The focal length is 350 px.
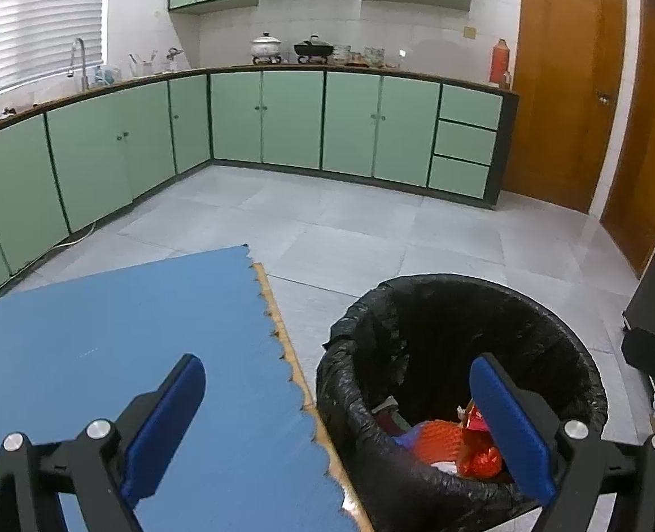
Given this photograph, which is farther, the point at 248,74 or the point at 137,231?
the point at 248,74

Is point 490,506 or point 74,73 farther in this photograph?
point 74,73

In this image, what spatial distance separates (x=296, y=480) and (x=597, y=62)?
2.969m

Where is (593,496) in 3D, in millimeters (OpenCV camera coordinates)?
(53, 47, 42)

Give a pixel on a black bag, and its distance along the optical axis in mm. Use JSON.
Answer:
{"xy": [455, 342], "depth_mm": 500}

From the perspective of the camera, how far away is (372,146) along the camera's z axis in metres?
2.113

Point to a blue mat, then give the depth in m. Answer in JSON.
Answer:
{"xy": [122, 376], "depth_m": 0.325}

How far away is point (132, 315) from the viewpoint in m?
0.409

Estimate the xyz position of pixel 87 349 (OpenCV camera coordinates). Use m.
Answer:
(-0.300, 0.104, 0.349)

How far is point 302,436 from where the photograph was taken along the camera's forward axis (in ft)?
0.944

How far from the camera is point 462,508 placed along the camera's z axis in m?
0.225

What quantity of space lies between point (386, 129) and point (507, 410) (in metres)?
2.157

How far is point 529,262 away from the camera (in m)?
1.541

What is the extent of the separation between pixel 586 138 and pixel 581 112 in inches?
8.25

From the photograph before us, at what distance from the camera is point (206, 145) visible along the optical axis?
2463mm

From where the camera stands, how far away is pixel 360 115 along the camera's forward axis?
79.99 inches

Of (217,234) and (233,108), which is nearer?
(217,234)

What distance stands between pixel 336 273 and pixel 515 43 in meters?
2.113

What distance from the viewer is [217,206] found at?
75.35 inches
